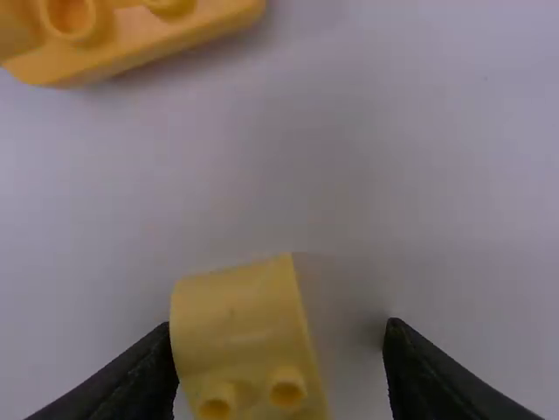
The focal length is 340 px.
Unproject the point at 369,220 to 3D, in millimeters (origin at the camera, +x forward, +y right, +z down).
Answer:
(90, 23, 2)

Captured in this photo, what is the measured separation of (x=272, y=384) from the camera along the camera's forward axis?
7.8cm

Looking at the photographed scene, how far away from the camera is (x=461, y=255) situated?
93mm

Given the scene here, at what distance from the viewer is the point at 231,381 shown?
0.257ft

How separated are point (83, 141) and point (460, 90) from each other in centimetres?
9.3

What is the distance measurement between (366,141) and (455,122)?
22mm

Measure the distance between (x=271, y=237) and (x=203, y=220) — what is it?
0.018 metres

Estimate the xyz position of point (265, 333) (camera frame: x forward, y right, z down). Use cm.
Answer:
(7.8, -0.3, 2.7)

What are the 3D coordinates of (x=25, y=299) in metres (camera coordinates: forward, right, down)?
(0.095, -0.072, 0.024)

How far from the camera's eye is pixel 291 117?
83mm

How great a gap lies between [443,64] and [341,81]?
24mm

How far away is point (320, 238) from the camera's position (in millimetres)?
91

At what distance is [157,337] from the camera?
81 millimetres

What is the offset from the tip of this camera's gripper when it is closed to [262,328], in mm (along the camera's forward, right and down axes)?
(-17, -5, -9)

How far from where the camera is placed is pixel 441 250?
9.3cm

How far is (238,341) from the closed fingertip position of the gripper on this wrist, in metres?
0.021

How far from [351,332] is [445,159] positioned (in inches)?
2.12

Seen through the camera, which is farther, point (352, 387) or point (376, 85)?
point (352, 387)

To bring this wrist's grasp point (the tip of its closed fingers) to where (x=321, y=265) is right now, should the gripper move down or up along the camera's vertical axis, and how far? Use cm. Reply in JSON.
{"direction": "up", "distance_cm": 2.1}

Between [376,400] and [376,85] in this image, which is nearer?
[376,85]

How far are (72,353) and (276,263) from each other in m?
0.068

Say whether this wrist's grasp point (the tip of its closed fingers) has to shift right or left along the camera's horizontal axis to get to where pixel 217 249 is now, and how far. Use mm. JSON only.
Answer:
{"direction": "left", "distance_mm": 18}

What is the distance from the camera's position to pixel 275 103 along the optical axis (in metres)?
0.083

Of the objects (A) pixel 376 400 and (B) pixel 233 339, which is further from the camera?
(A) pixel 376 400

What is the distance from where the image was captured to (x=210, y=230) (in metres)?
0.091
